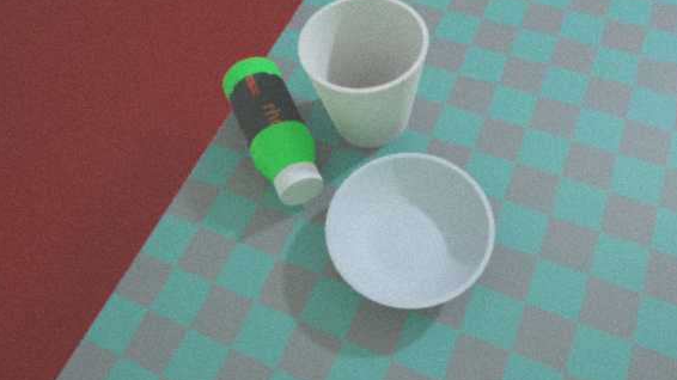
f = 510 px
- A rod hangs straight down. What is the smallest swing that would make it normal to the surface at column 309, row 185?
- 90°
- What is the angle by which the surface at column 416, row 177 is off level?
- 51°
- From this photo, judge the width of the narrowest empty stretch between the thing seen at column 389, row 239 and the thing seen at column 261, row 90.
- 0.6 inches
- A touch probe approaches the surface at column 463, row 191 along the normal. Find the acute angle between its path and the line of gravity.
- 58°
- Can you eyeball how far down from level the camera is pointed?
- 62°
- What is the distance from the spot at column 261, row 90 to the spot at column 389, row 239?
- 5.3 inches
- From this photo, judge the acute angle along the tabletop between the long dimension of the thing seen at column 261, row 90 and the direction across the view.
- 66°
